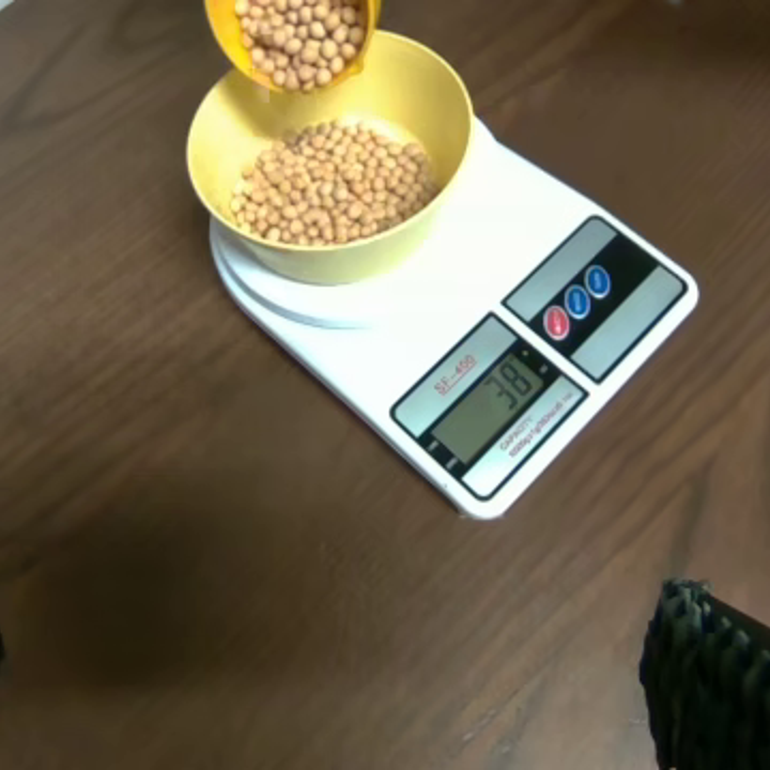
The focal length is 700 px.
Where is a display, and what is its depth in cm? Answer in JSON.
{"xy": [507, 388], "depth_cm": 29.7}
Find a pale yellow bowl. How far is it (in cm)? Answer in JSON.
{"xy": [409, 95], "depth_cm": 31.4}
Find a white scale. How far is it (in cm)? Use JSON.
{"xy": [475, 349], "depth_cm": 30.3}
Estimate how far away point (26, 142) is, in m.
0.42
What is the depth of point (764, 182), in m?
0.35
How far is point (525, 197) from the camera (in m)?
0.33
